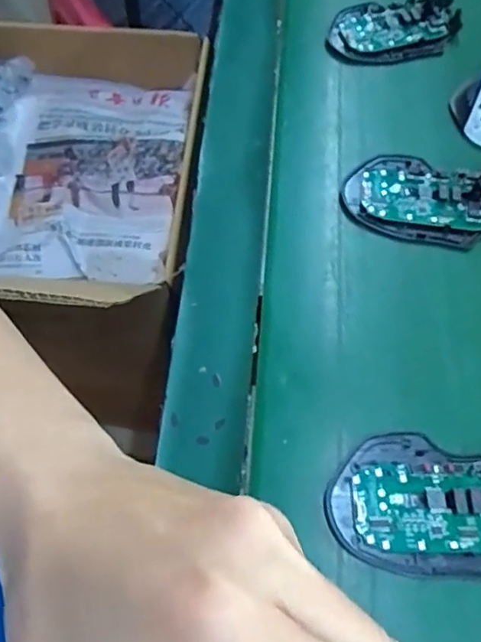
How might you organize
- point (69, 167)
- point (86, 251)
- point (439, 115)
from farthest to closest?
point (69, 167) → point (86, 251) → point (439, 115)

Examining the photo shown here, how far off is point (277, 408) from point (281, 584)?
0.219 m

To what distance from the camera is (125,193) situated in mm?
668

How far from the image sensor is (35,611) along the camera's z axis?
15.2 centimetres

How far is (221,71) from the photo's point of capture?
1.582ft

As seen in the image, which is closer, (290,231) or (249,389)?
(249,389)

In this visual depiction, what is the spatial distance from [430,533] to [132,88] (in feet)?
2.239

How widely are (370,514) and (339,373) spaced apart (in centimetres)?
8.5

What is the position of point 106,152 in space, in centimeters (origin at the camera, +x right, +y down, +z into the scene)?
(-17.0, -21.5, 72.2)

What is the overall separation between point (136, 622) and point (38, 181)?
0.655 metres

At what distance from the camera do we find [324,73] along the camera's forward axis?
1.584 ft

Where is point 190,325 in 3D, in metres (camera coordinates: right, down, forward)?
(-0.033, 0.003, 0.374)

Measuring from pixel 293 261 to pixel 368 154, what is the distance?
0.113 metres

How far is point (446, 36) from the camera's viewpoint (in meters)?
0.487

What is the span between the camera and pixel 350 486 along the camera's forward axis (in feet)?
1.076

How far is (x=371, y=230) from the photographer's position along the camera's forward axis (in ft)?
1.348

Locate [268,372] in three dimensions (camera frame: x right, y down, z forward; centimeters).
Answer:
(1.8, 3.2, 36.9)

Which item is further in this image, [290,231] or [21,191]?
[21,191]

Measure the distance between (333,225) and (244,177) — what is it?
0.250 feet

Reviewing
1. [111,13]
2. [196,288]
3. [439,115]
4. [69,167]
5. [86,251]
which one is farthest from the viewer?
[111,13]

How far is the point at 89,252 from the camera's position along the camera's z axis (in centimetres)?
64.4

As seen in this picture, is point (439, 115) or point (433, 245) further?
point (439, 115)

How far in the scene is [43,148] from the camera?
0.737 metres
